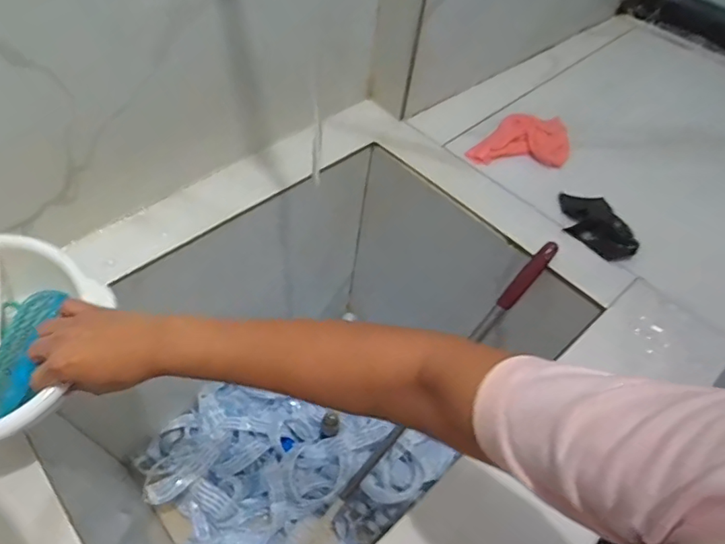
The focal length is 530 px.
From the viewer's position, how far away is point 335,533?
80.1 cm

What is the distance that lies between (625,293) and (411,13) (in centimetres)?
44.7

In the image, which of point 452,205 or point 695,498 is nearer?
point 695,498

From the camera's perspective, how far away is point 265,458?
864 millimetres

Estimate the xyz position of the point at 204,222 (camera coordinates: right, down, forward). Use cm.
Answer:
(-21.0, -6.6, 68.4)

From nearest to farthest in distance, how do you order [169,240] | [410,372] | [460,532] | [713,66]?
[410,372] → [460,532] → [169,240] → [713,66]

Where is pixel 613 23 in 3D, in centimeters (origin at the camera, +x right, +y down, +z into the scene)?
(48.1, -48.0, 106.2)

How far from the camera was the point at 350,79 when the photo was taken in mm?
821

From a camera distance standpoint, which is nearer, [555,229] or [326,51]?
[555,229]

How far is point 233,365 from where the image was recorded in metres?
0.390

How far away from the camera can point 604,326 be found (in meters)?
0.671

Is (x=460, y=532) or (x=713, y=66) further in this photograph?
(x=713, y=66)

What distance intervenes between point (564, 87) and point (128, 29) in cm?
68.8

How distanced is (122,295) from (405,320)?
57.6 cm

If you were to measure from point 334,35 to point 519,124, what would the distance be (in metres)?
0.315

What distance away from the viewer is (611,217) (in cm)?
77.0

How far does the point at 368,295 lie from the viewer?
1063 mm

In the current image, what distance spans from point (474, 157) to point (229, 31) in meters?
0.386

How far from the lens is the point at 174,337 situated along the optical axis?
0.399 metres

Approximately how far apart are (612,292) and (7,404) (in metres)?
0.660

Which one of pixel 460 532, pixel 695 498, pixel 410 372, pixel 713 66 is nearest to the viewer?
pixel 695 498

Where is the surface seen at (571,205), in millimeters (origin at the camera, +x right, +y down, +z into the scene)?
(293, -95, 771)

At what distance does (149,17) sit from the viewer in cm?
54.5
